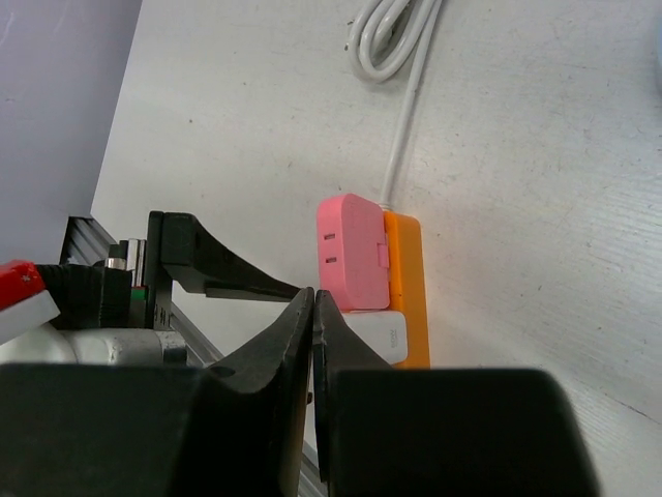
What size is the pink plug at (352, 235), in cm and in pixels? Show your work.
Actual size ~ 6.3 cm
Endpoints: (350, 194), (356, 309)
Size in pixels = sqrt((356 - 350)**2 + (309 - 194)**2) = 115 px
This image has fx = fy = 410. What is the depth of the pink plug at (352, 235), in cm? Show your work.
Distance from the camera = focal length * actual size / size in pixels = 410 * 6.3 / 115 = 22.5 cm
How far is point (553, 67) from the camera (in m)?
0.234
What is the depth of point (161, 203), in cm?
53.1
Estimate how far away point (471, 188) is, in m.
0.260
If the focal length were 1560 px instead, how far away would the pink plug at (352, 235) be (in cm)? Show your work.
Distance from the camera = focal length * actual size / size in pixels = 1560 * 6.3 / 115 = 85.5 cm
